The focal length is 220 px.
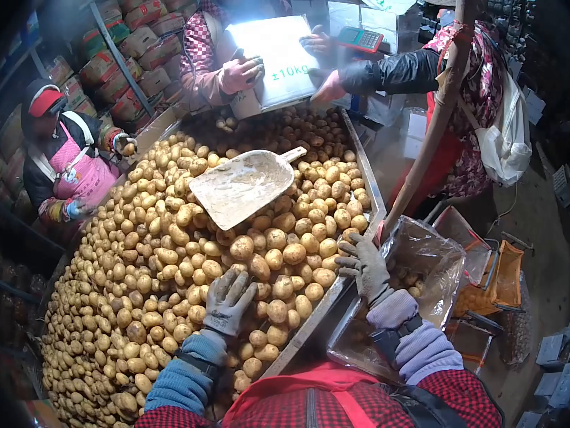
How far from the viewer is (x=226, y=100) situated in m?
0.567

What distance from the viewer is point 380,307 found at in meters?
0.358

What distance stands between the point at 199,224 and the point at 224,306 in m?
0.238

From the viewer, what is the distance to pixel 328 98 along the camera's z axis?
0.575m

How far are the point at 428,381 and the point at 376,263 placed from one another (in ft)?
0.826

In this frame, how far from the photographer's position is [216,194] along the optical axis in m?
0.529

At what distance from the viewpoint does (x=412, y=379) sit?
261 mm

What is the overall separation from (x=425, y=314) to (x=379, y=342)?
0.880 feet

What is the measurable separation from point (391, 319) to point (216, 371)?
14.09 inches

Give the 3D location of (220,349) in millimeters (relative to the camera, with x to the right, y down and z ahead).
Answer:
(-133, 267, 362)

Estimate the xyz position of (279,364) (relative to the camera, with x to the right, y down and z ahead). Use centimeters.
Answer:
(-1.6, 32.8, 39.6)

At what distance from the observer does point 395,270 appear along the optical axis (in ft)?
2.301

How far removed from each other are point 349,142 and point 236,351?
0.757m

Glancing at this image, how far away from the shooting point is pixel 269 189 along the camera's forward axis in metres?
0.584

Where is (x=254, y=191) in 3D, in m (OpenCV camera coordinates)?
(-0.080, -0.060, 0.578)

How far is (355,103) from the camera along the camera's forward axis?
1287mm

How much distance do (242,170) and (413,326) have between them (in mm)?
557

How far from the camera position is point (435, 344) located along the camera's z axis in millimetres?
278
